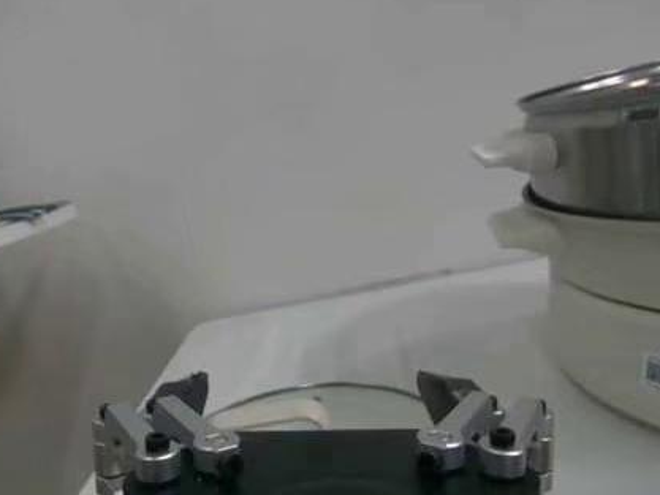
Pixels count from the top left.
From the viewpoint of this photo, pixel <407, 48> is 26.2 inches away.
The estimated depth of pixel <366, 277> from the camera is 29.4 inches.
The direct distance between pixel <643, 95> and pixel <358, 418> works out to 11.7 inches.
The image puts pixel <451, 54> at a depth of 26.1 inches.
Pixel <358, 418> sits 17.1 inches from the camera.
